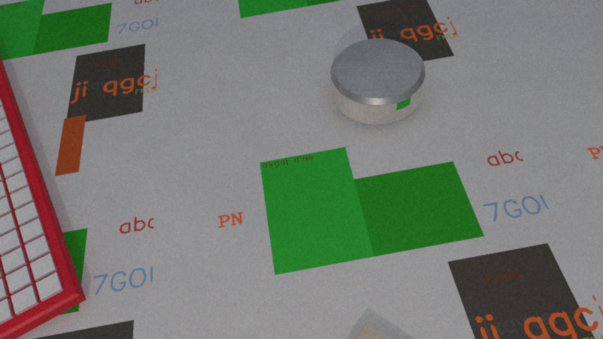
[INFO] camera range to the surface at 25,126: 49.8 cm
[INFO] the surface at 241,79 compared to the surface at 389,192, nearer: the surface at 389,192
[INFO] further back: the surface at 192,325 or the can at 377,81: the can at 377,81
